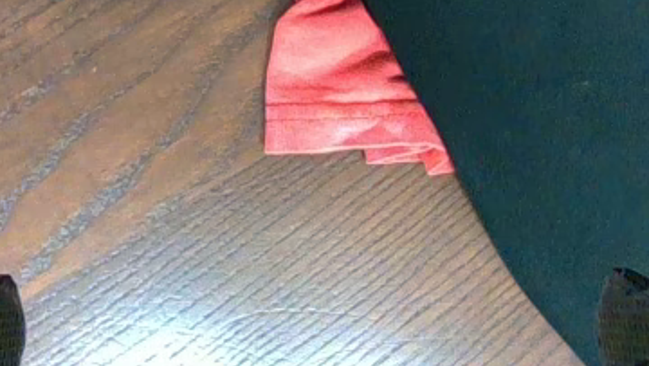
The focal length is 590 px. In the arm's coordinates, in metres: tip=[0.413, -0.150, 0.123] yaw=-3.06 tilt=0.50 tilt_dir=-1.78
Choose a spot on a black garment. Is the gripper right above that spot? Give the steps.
Black garment: at (635, 20)
Where the gripper would land: (254, 214)
Offset right in the image ≈ 0.156 m
Offset up in the image ≈ 0.079 m
Image right, in the arm's axes = (cos(yaw), sin(yaw)) = (cos(-3.06), sin(-3.06)) = (-0.997, -0.082)
Image up, in the arm's axes = (-sin(yaw), cos(yaw)) = (0.082, -0.997)
Move = offset right * image right + offset up * image up = 0.156 * (-0.997, -0.082) + 0.079 * (0.082, -0.997) = (-0.149, -0.092) m
New position = tip + move = (0.413, -0.150) + (-0.149, -0.092) = (0.264, -0.242) m
Length of the move = sqrt((-0.149)^2 + (-0.092)^2) = 0.175 m
Lined up (within 0.02 m)? 0.175 >= 0.02, so no
